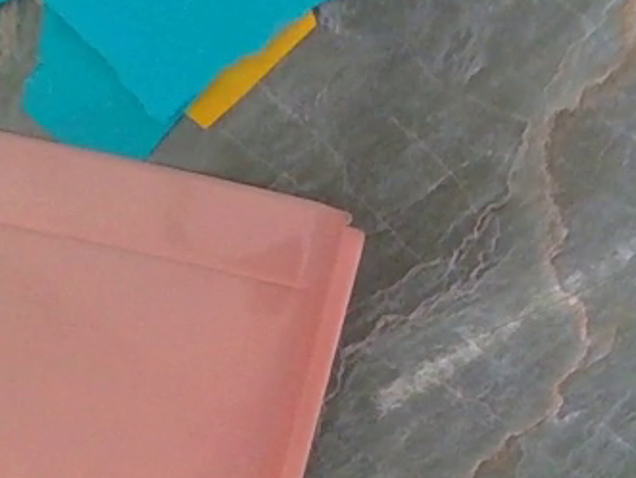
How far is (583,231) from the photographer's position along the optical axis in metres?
0.135

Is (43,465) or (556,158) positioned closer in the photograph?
(556,158)

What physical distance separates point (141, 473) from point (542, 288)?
89 mm

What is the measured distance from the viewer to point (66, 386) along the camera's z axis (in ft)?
0.495

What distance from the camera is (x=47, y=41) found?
0.423 ft

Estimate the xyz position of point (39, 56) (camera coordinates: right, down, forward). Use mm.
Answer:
(-46, -30, 130)

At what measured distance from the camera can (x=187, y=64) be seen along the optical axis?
5.01 inches

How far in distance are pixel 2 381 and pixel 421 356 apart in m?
0.082

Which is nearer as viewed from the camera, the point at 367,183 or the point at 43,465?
the point at 367,183

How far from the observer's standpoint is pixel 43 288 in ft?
0.475

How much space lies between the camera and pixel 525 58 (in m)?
0.127

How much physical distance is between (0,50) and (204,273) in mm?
51

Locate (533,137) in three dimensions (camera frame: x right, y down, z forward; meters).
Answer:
(0.038, -0.018, 0.131)

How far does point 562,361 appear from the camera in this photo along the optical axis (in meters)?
0.143

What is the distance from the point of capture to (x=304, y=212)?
13.8cm

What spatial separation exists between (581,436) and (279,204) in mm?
76

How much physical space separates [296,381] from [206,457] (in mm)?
26

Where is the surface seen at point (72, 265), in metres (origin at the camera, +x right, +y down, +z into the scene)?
(-0.045, 0.005, 0.143)

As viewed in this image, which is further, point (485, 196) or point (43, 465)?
point (43, 465)

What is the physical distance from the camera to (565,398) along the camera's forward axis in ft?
0.477
